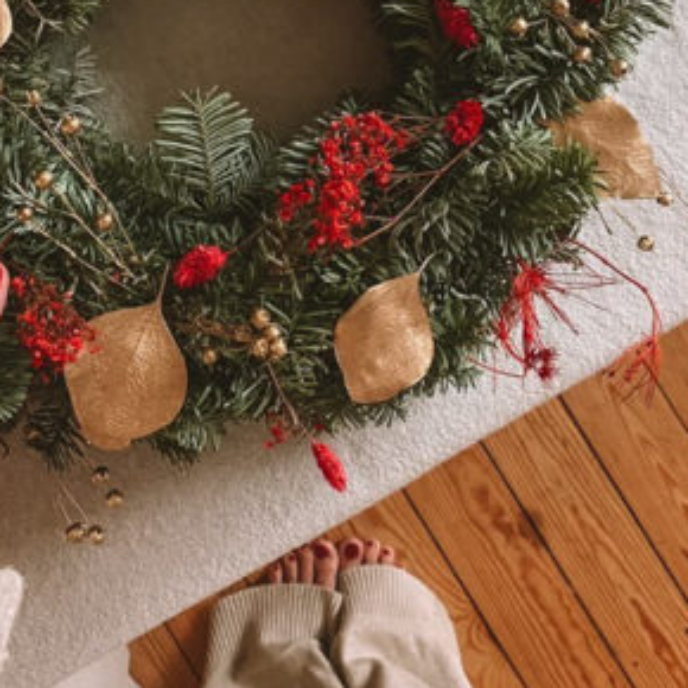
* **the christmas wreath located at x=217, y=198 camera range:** 73.9 centimetres.
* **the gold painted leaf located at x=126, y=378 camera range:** 71.0 centimetres.
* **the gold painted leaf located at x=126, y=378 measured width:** 4.7 centimetres.
